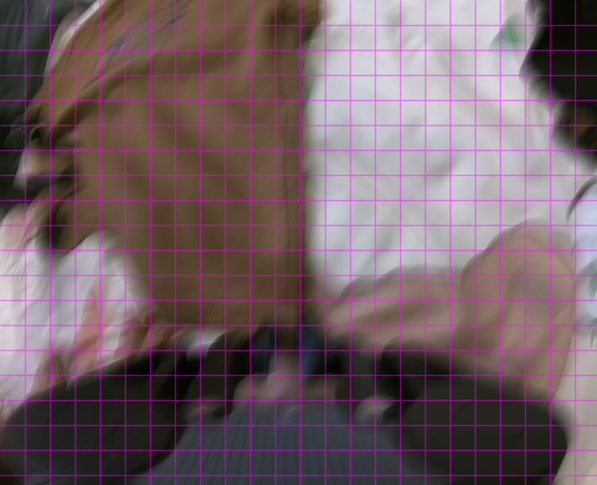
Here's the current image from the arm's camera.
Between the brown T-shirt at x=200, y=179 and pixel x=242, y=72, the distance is 3.4 in.
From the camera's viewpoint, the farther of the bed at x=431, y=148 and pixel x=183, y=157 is pixel x=183, y=157.
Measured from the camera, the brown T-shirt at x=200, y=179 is 6.5 in away.
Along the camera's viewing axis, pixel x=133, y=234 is 6.6 in out.
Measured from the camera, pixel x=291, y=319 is 5.6 in away.
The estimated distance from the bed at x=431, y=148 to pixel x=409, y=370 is 5.0 in.
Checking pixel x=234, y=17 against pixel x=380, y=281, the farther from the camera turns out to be pixel x=234, y=17.
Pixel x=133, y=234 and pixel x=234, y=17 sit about 7.4 in from each other.
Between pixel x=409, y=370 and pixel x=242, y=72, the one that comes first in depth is pixel x=409, y=370.
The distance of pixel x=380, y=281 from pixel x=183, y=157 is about 5.6 in.
